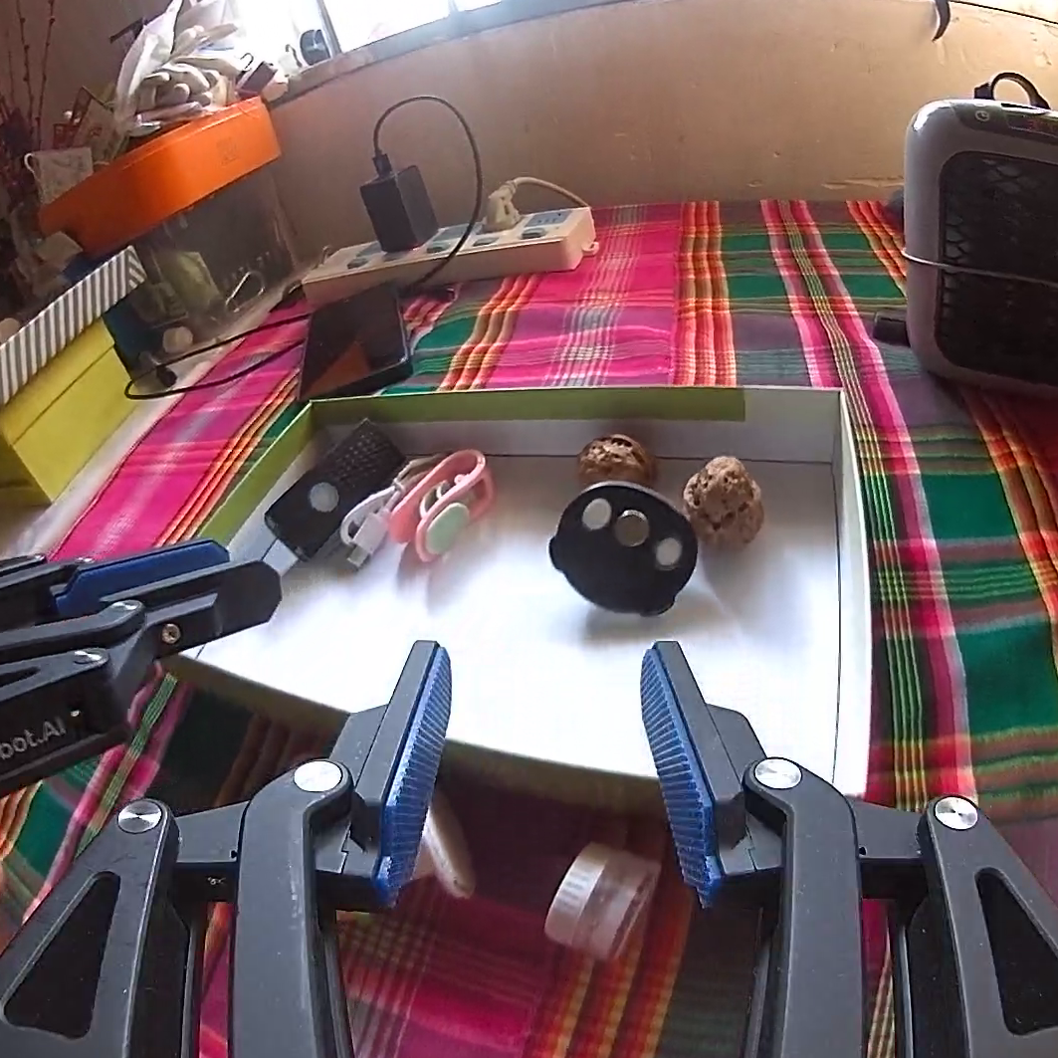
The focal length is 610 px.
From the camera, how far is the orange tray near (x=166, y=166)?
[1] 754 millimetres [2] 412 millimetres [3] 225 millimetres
2
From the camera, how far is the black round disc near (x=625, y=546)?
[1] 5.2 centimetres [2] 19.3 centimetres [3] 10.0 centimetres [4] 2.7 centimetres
2
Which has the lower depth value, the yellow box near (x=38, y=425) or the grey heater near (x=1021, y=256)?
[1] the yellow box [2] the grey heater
2
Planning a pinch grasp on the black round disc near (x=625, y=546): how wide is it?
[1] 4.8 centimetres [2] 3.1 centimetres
1
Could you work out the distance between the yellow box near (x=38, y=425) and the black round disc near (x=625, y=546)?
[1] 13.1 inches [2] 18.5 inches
2
